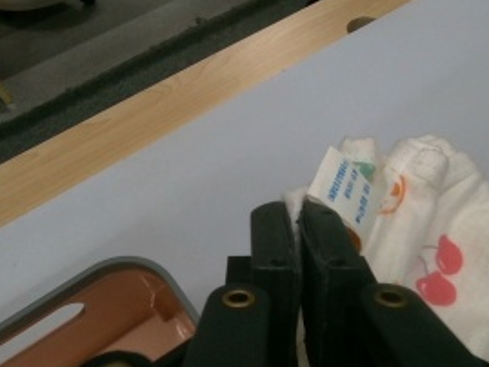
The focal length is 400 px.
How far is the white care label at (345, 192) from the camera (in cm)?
13.9
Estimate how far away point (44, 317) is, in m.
0.234
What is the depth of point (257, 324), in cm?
6.6
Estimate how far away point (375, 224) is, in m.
0.137
